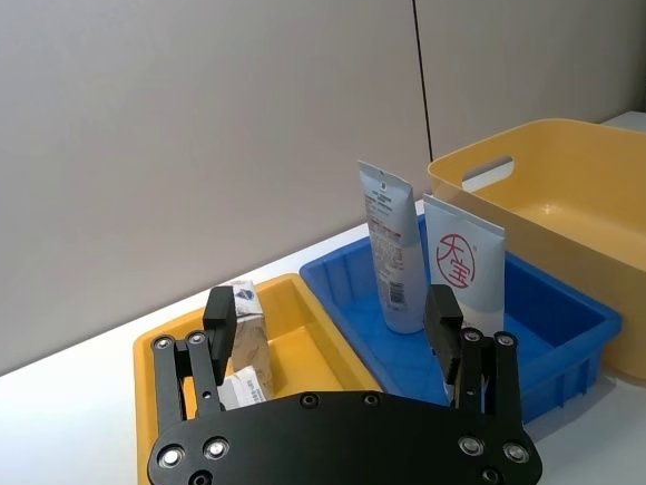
What is the true 3D distance from point (442, 165) to point (286, 281)? Use a full sentence.

The real-world distance between point (442, 165) and point (286, 281) is approximately 22.3 cm.

Check: point (244, 326) nearer than 22 cm to camera?

No

From this vantage point, how far off is point (442, 165)? Tell me briefly.

Along the camera's viewing axis, point (442, 165) is 50.9 cm out.

Distance from point (19, 168) to point (317, 228)? Use a full sentence.

A string stretched from point (317, 228) to point (19, 168) would measure 37.7 cm.

Tell me how far it is between point (452, 263) and point (451, 68). Tell me briefly.

The Euclidean distance from point (452, 263) to point (451, 68) measures 40.0 cm.

What distance separates point (452, 263) from the camera? Tell me briefly.

The camera depth at point (452, 263) is 29.8 cm.

